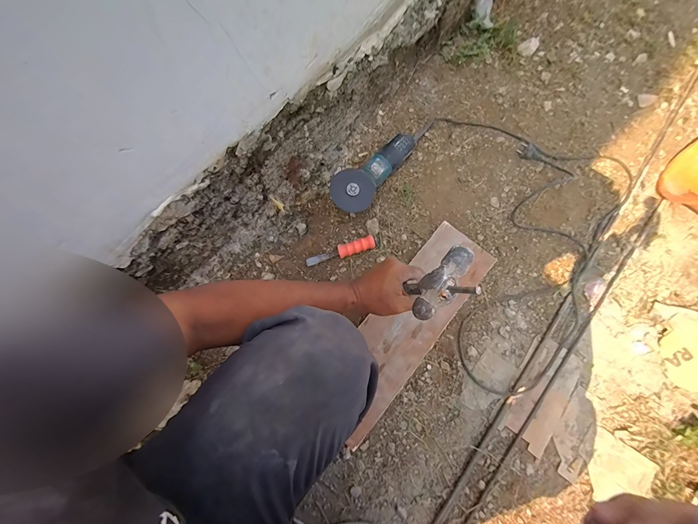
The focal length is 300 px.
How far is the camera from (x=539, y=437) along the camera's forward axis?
616mm

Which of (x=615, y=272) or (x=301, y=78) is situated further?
(x=615, y=272)

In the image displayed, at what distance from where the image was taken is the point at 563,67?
83.7cm

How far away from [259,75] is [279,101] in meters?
0.069

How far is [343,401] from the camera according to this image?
0.990 feet

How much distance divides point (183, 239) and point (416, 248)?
1.716 ft

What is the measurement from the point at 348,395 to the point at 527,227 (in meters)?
0.667

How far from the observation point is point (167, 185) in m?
0.477

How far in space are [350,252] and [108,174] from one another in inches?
18.32

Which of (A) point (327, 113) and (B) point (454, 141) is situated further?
(B) point (454, 141)

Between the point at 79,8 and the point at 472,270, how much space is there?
731mm

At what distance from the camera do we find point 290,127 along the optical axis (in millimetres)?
623

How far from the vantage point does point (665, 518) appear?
153 millimetres

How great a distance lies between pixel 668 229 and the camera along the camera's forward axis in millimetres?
735

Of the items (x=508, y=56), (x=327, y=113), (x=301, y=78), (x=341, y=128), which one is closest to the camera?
(x=301, y=78)

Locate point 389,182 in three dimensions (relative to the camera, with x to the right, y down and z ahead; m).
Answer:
(0.107, -0.211, 0.782)

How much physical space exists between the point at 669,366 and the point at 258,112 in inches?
39.83

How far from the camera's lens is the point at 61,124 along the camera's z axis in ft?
0.967

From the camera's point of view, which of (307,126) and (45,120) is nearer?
(45,120)

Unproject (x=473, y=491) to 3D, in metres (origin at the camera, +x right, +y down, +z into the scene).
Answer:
(0.250, 0.460, 0.593)

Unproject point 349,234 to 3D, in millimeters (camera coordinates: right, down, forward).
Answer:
(0, -69, 756)

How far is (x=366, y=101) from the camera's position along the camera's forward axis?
0.765 metres

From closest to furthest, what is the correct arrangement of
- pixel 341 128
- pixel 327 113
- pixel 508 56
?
pixel 327 113
pixel 341 128
pixel 508 56
